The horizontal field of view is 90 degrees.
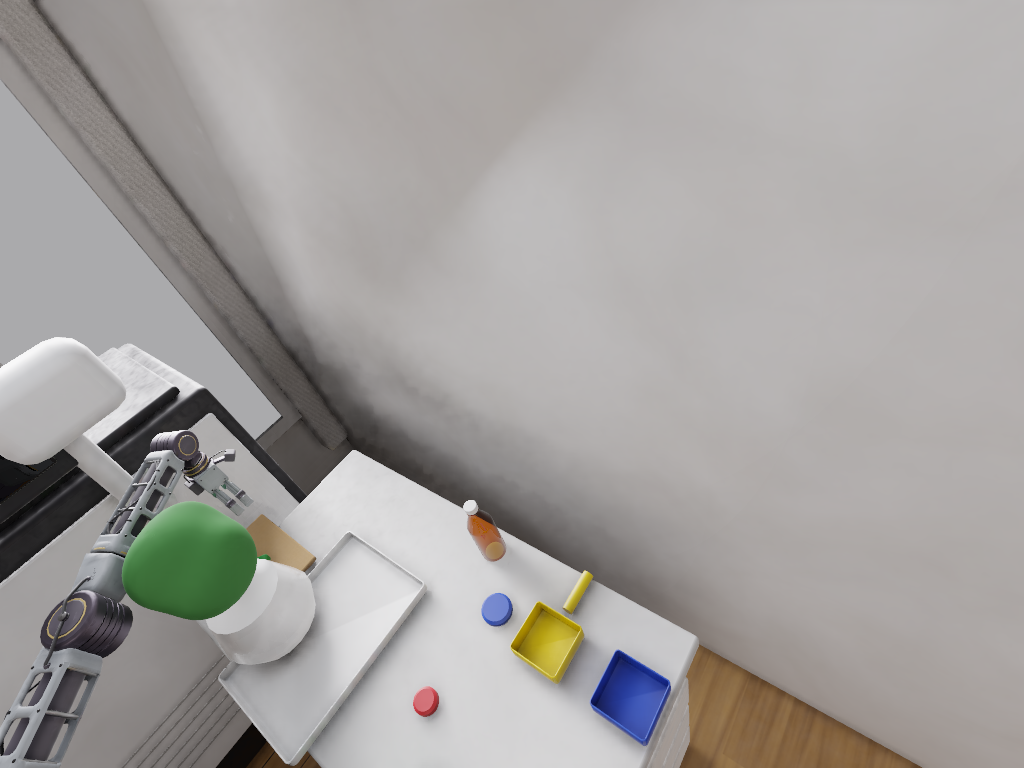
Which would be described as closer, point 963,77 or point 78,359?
point 963,77

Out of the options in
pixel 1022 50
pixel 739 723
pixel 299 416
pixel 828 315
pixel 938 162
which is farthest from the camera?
pixel 299 416

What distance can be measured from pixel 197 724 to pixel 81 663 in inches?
43.71

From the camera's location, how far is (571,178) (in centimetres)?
82.4

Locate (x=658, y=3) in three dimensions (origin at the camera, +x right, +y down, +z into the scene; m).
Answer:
(0.168, -0.437, 0.590)

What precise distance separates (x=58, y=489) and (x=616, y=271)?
147.1 centimetres

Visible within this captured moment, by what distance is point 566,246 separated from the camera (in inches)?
36.65

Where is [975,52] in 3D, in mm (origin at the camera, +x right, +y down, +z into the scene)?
(426, -305, 472)

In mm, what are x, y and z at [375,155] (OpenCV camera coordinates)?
(-284, -475, 1067)

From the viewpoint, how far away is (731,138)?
644mm

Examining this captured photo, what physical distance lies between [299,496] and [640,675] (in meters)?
1.307

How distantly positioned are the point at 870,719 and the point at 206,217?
2.710m

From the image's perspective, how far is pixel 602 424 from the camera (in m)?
1.268

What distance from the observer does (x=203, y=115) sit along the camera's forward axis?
1364mm

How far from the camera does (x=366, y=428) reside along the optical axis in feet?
8.320

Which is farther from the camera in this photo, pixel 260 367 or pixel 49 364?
pixel 260 367

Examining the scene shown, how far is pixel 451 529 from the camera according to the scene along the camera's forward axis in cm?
142.1

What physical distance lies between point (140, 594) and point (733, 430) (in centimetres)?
118.4

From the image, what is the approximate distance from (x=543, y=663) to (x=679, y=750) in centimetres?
64.5

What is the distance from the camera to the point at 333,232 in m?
1.390

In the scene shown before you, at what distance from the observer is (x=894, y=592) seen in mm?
1062

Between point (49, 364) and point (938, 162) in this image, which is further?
point (49, 364)

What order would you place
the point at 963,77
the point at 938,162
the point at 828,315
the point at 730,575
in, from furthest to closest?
the point at 730,575
the point at 828,315
the point at 938,162
the point at 963,77
